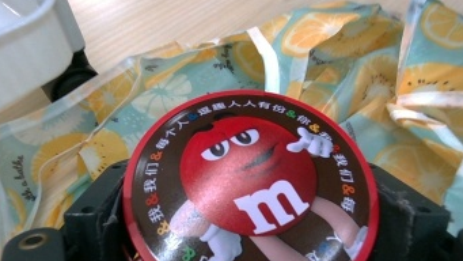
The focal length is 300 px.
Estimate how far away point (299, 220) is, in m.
0.07
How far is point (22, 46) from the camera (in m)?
0.15
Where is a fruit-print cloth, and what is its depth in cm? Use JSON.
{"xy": [402, 82], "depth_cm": 15.6}
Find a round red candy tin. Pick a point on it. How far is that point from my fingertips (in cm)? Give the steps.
Where the fingertips would meet: at (241, 174), depth ≈ 11.4 cm
Round red candy tin: at (250, 197), depth ≈ 7.6 cm
Ahead = object depth - fingertip depth = 7.6 - 11.4 = -3.8 cm
Right of the fingertips ≈ -0.1 cm
Down from the fingertips ≈ 0.3 cm
Distance = √(ahead² + right² + down²) = √((-3.8)² + (-0.1)² + 0.3²) = 3.8 cm
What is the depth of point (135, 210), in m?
0.07
